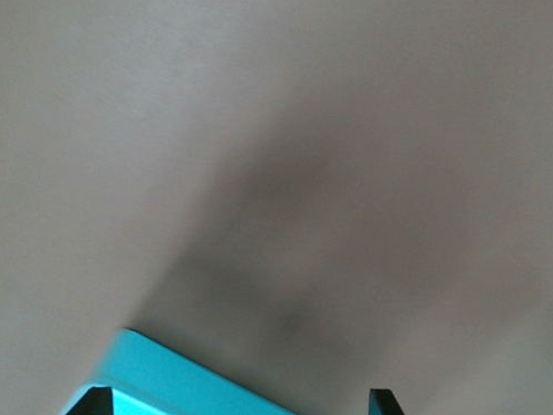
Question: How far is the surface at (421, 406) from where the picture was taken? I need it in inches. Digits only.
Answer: 18.7

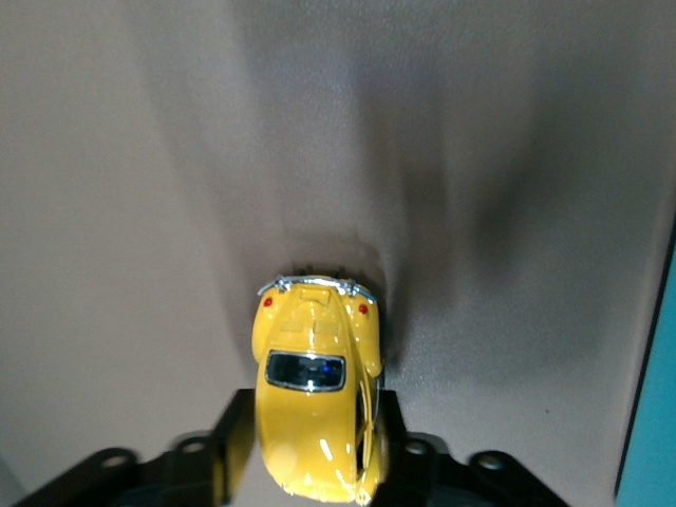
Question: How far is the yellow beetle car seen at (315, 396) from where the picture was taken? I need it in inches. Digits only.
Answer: 5.1

